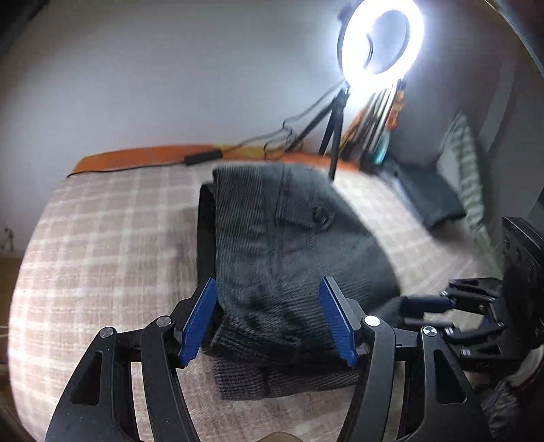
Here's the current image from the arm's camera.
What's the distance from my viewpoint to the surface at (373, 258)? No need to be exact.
20 cm
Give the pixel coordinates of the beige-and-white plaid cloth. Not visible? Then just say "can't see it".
(102, 238)
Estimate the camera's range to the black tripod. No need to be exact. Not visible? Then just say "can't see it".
38 cm
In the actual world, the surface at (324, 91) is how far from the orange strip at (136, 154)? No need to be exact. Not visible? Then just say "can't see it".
41 cm
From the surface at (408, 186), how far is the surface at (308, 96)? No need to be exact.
33 cm
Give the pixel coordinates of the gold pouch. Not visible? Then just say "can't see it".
can't see it
